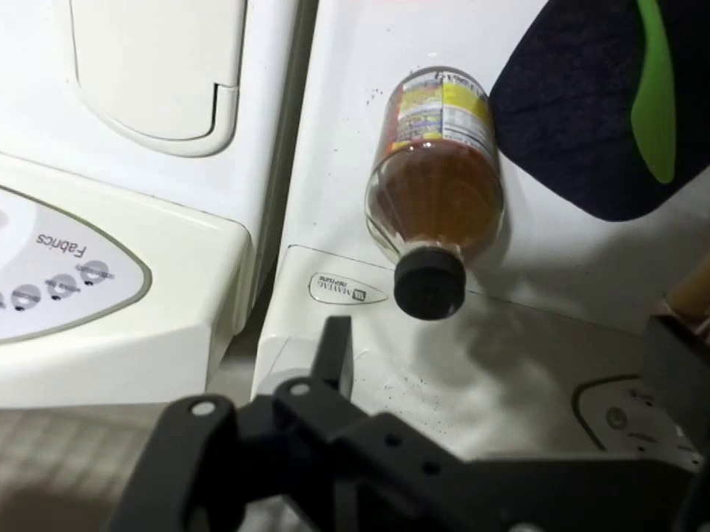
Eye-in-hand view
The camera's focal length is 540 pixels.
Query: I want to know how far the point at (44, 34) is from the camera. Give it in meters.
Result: 0.385
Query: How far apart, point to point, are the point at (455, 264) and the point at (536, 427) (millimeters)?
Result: 271
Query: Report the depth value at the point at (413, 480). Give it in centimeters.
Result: 8.1
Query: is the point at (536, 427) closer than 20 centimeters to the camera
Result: No
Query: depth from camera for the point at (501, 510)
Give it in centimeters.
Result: 7.2
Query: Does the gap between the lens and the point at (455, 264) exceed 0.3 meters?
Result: No
